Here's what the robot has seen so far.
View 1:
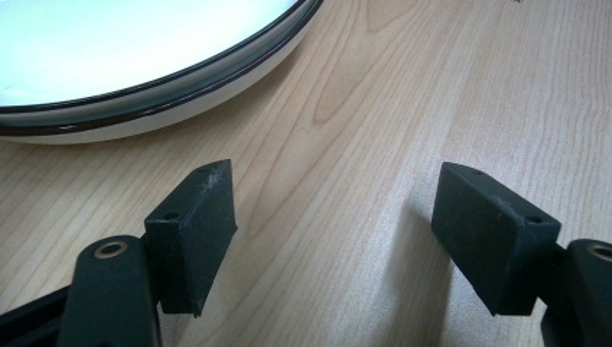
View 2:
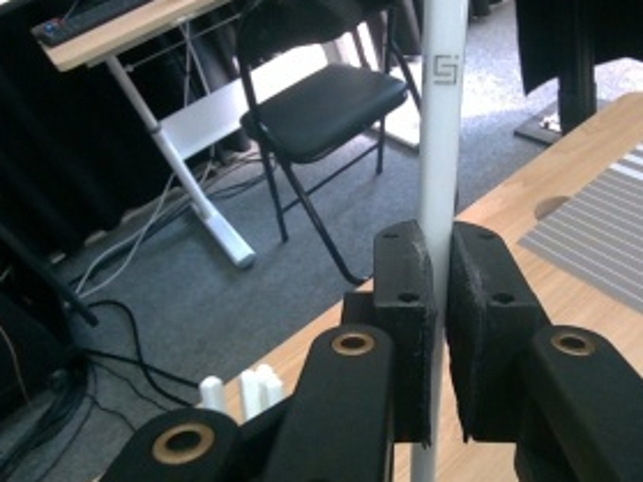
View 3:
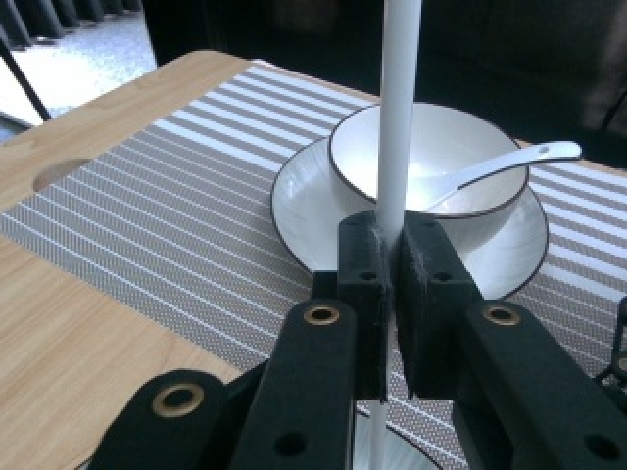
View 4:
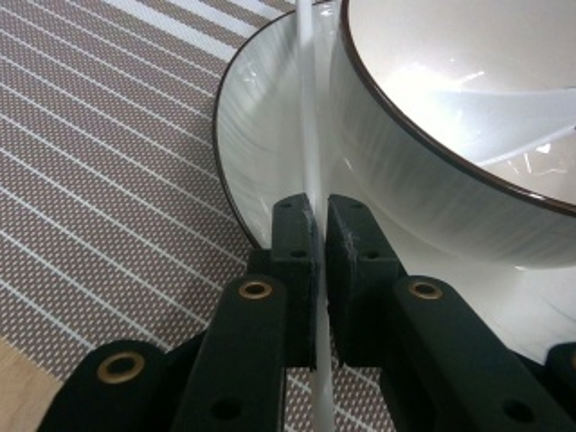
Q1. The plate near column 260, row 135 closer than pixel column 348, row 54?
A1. nope

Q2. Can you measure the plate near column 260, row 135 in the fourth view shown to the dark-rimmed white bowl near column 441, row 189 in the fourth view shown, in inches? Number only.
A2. 3

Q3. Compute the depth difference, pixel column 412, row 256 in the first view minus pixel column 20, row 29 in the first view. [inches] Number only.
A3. -1

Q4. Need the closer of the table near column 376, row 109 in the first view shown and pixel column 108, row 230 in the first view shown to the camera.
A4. pixel column 108, row 230 in the first view shown

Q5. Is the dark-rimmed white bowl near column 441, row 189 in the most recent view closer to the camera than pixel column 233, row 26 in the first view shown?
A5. yep

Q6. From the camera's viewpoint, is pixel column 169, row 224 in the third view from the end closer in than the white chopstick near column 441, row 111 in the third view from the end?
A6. nope

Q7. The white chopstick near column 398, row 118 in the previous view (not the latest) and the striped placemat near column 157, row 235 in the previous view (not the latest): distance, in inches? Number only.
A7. 10

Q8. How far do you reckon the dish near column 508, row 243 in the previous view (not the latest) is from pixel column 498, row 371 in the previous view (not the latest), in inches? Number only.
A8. 9

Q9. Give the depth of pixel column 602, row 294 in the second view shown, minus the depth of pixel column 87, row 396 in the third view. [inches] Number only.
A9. 8

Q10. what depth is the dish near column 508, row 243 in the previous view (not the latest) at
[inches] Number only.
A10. 11

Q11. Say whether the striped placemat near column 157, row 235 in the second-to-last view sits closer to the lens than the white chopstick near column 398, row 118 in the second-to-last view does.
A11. nope

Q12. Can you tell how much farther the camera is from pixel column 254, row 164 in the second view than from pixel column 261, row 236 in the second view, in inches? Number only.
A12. 15

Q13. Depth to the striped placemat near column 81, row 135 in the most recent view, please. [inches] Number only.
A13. 6

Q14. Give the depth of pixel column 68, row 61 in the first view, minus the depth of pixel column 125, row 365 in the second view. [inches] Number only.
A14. -54

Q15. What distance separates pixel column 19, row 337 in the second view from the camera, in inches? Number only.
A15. 52

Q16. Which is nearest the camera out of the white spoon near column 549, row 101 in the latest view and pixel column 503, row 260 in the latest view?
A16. pixel column 503, row 260 in the latest view

